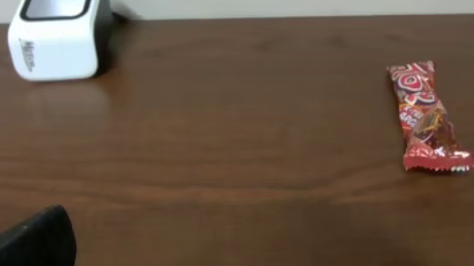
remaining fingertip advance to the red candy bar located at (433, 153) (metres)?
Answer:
0.213
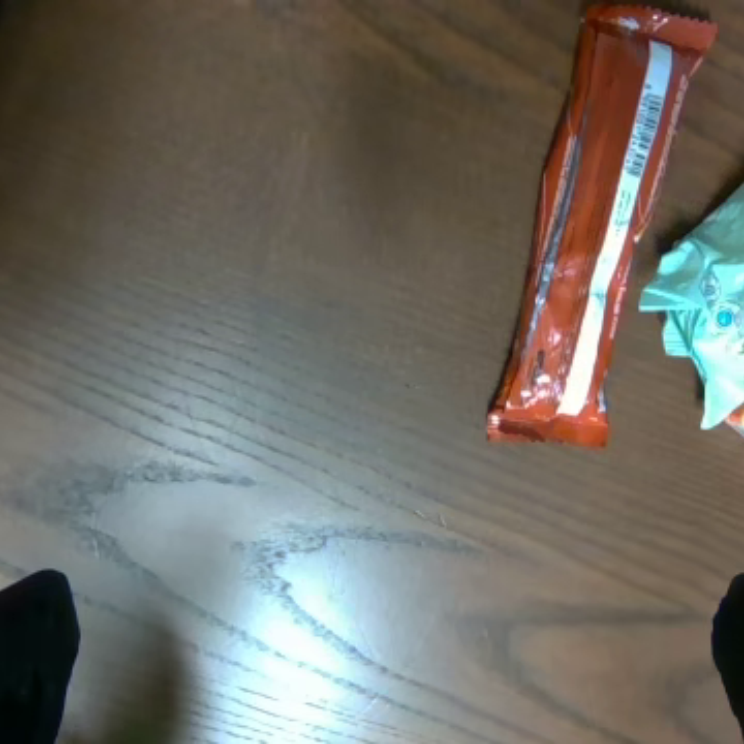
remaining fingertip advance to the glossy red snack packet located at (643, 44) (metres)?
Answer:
0.212
